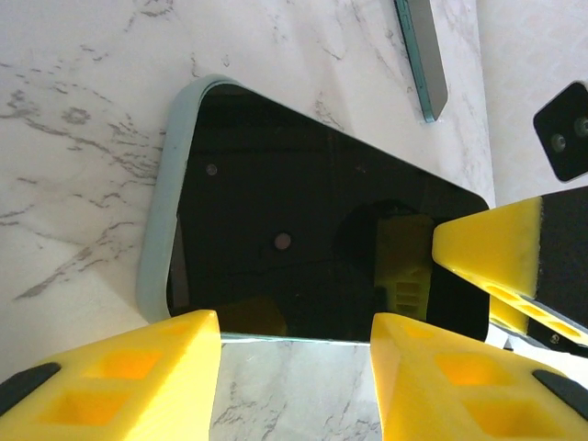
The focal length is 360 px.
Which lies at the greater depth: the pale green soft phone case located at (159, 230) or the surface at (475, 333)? The surface at (475, 333).
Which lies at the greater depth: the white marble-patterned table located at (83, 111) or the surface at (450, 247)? The surface at (450, 247).
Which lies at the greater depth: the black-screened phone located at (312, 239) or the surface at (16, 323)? The black-screened phone located at (312, 239).
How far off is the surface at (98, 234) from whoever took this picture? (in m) Around 0.084 m.
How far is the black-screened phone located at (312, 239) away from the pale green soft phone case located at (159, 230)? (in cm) Around 5.2 cm.
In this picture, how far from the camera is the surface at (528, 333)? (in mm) Around 168 mm.
